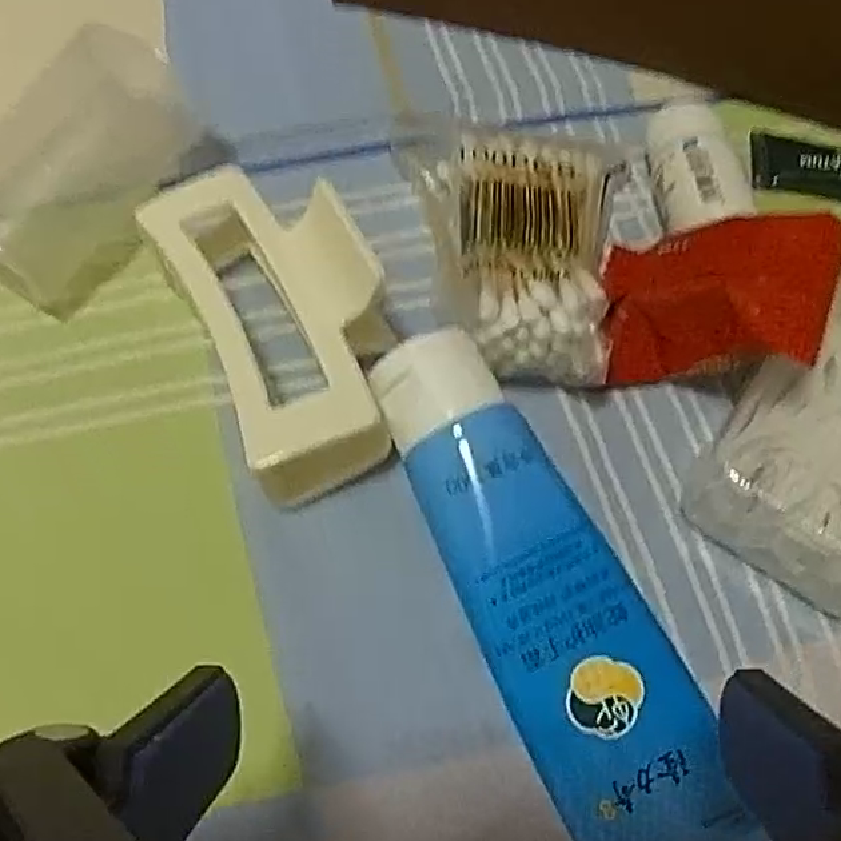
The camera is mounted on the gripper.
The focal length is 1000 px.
I need the white bottle at the blue tube. Do I move it left or right in the picture? -> left
Relative to the red packet, which way is the blue tube in the photo: right or left? -> left
In this photo, which way must the blue tube travel vertically to reach the white bottle: up or down? -> up
